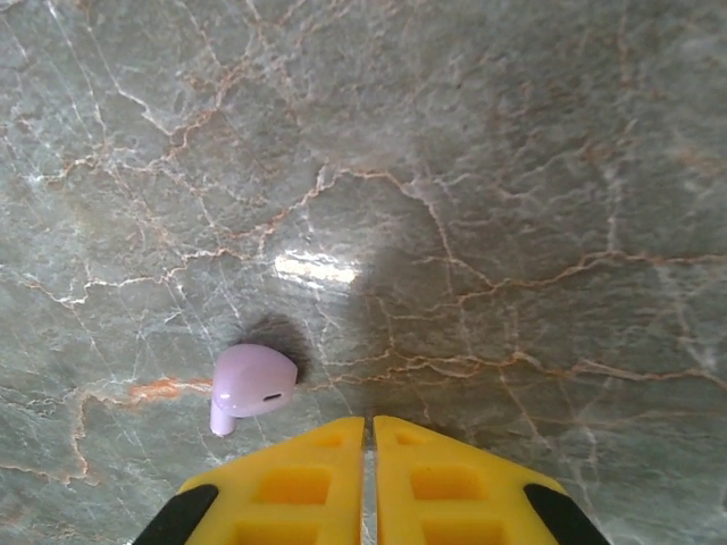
Which one is farther, camera-wise: the grey marbled table at (x=512, y=172) or the loose earbud at (x=252, y=383)?
Answer: loose earbud
The surface at (x=111, y=288) — depth? Give it in inches. Number only.
Answer: 4.1
Nearer to camera: the surface at (x=576, y=361), or the surface at (x=227, y=445)?
Answer: surface at (x=576, y=361)
Of the two, the surface at (x=3, y=295) and the marble tabletop at (x=311, y=267), which is closest to the camera?
Answer: marble tabletop at (x=311, y=267)
How much distance separates the camera from the surface at (x=266, y=328)? Give it in inches. Number only.
Answer: 3.6
What is the distance between the grey marbled table at (x=512, y=172) and the marble tabletop at (x=311, y=267), measured point to point? Give it in inches. Number only.
Answer: 1.5
Could you tell me how far apart the surface at (x=266, y=328) and the loose earbud at (x=252, y=383) really are? Give it in inches. Number only.
Answer: 0.4
Tell me how far into the scene the surface at (x=548, y=412) sits, measured from the camera. Give it in inches. Number only.
Answer: 3.0
